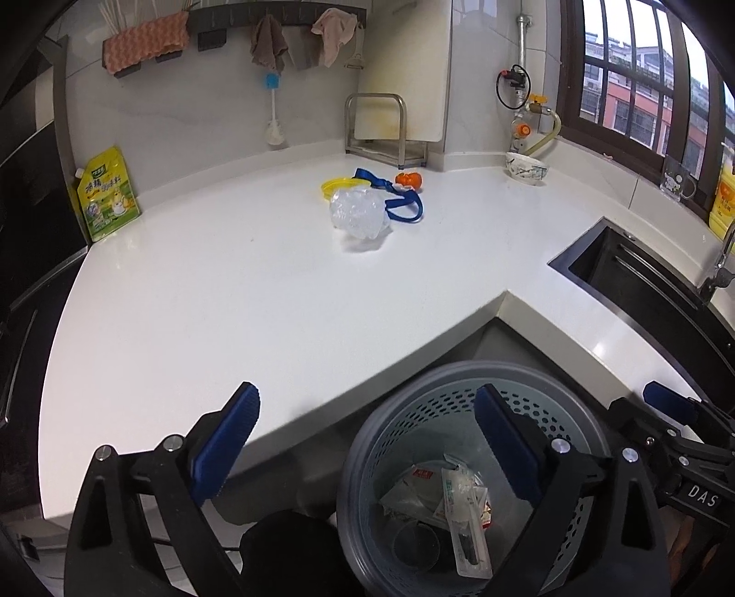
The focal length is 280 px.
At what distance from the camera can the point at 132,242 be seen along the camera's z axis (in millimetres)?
333

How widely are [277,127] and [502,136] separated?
0.582m

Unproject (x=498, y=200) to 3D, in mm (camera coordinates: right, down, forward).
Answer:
(234, -193, 438)

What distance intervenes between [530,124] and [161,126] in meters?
0.893

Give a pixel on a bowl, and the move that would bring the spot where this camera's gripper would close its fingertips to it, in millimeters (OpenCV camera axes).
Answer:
(527, 168), offset (367, -356, 382)

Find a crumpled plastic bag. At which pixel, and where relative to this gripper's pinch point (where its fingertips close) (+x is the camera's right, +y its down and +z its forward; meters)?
[359, 214], offset (-0.009, -0.133, 0.153)

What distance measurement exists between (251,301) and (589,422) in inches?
13.66

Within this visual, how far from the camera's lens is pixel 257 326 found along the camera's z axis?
0.209 m

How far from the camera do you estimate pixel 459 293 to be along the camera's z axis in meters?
0.242

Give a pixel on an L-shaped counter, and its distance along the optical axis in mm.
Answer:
(257, 294), 236 mm

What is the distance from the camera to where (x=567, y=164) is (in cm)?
54.1

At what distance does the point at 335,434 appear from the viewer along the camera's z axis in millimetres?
220

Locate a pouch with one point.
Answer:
[108, 193]

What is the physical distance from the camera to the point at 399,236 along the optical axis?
316 mm

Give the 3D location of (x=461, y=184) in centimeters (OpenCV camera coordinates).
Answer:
(18.3, -24.0, 48.7)

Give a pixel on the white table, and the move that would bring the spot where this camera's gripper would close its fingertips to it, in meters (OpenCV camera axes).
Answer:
(230, 299), offset (-0.123, -0.043, 0.102)

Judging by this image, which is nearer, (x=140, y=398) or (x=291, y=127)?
(x=140, y=398)

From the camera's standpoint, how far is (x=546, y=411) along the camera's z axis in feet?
0.822

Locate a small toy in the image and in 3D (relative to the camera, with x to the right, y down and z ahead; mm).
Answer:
(409, 180), at (65, -198, 403)

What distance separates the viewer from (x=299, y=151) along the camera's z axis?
59.5 centimetres

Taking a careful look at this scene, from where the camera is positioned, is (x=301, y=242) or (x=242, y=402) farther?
(x=301, y=242)

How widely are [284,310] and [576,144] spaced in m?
0.864
